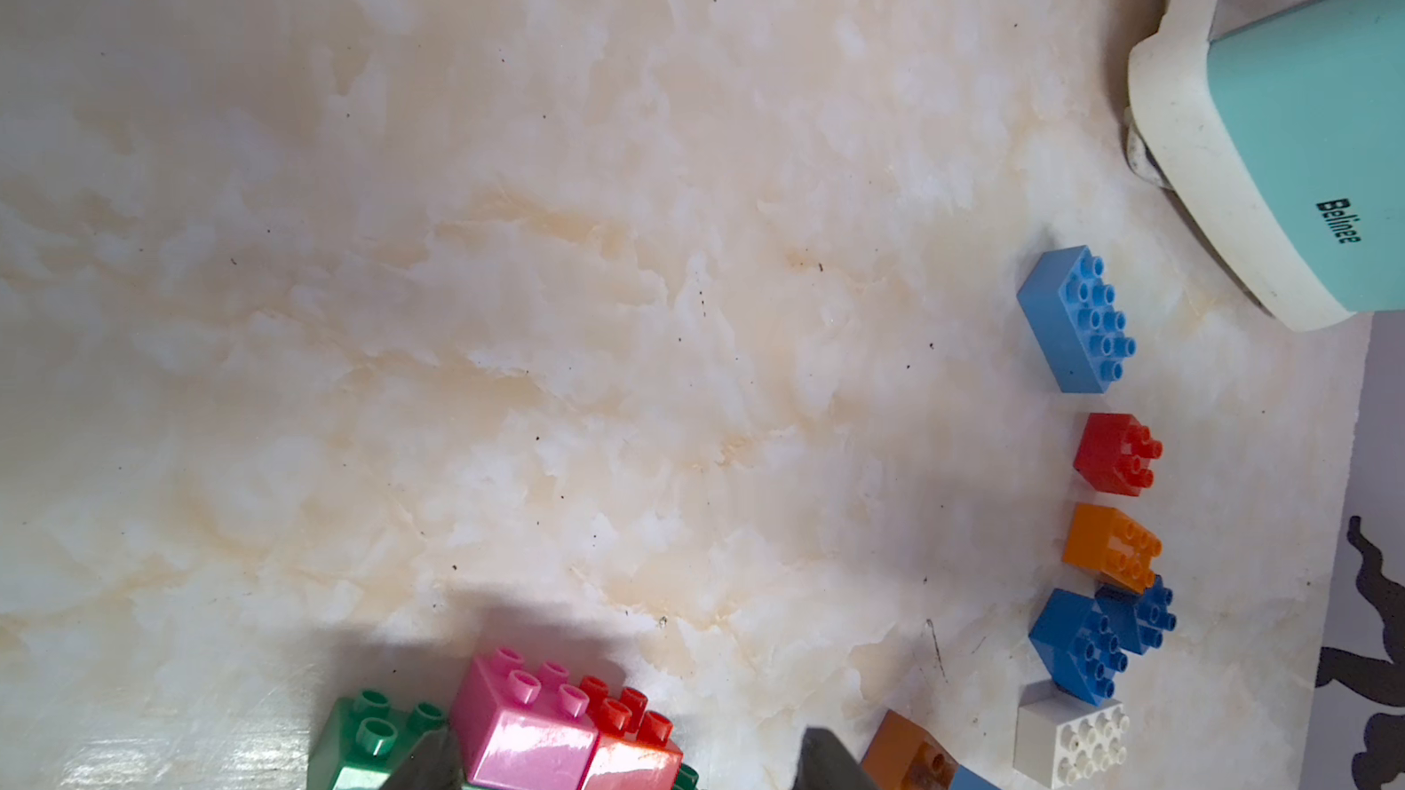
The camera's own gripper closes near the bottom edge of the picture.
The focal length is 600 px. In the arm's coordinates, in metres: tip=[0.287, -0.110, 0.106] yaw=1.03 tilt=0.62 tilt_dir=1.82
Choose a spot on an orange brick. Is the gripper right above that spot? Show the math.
Orange brick: pixel (911, 773)
Spot straight below the gripper: (478, 600)
Gap right in the image ≈ 0.176 m
Gap up in the image ≈ -0.090 m
Image right, in the arm's axes = (cos(yaw), sin(yaw)) = (cos(1.03), sin(1.03)) = (0.515, 0.857)
Image up, in the arm's axes = (-sin(yaw), cos(yaw)) = (-0.857, 0.515)
Move = gap right * image right + gap up * image up = 0.176 * (0.515, 0.857) + (-0.090) * (-0.857, 0.515) = (0.168, 0.104) m
Goal = tip + move = (0.287, -0.110) + (0.168, 0.104) = (0.455, -0.006) m
Length of the move = sqrt(0.168^2 + 0.104^2) = 0.198 m
Lined up (within 0.02 m)? 0.198 >= 0.02, so no
